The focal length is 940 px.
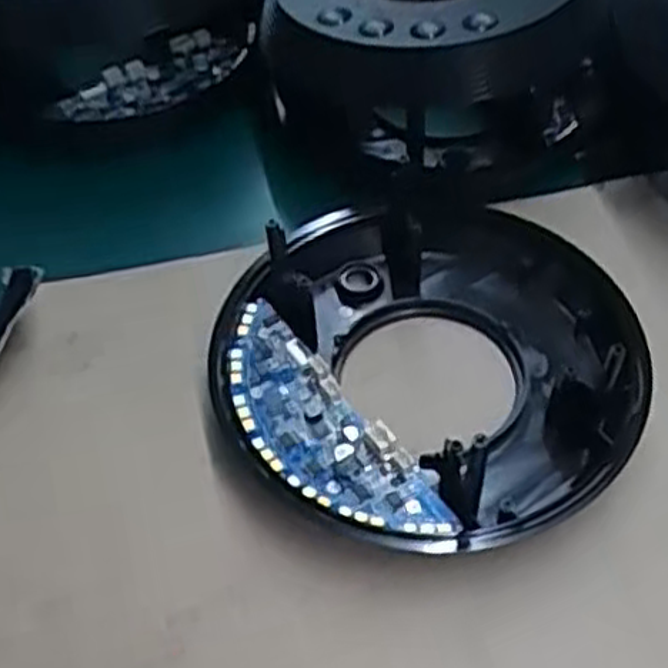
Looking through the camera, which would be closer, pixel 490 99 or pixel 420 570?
pixel 420 570

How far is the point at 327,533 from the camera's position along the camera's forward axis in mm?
252

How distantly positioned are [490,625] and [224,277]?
0.471 ft

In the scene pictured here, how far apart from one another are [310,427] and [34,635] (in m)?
0.092

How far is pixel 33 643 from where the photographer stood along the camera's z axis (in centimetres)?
24.8

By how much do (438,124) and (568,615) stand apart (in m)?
0.186

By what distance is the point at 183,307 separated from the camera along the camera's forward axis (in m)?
0.315

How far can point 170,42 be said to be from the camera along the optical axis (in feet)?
1.219

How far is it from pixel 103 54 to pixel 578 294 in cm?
20.5

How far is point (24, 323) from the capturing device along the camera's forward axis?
12.13 inches

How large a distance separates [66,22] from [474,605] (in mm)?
248

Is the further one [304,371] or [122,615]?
[304,371]

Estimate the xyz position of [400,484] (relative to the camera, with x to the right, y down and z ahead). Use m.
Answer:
(0.019, 0.042, 0.258)

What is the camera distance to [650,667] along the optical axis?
232 mm

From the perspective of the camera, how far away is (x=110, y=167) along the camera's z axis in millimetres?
408

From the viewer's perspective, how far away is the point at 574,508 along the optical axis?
0.251m

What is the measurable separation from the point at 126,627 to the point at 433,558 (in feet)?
0.275

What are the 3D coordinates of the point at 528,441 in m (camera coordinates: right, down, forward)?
(0.059, 0.033, 0.280)

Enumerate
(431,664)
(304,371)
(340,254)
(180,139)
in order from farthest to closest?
1. (180,139)
2. (340,254)
3. (304,371)
4. (431,664)

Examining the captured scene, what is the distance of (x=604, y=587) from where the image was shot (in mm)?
243

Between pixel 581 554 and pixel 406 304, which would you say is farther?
pixel 406 304

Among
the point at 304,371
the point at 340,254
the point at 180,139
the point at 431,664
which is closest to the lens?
the point at 431,664

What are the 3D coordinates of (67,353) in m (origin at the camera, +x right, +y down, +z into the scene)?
(-0.085, 0.007, 0.308)
